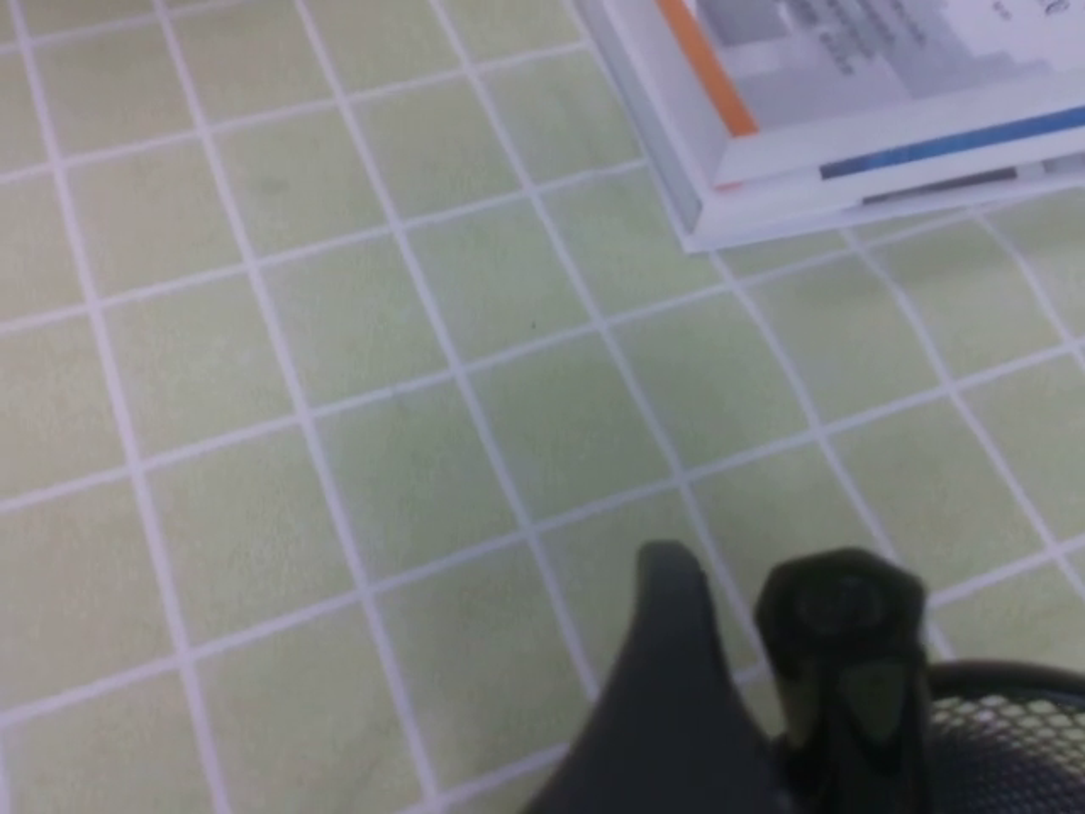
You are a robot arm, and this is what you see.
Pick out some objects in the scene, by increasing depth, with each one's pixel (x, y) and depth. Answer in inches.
white book: [765, 87]; 10.4 in
white book: [1006, 95]; 10.8 in

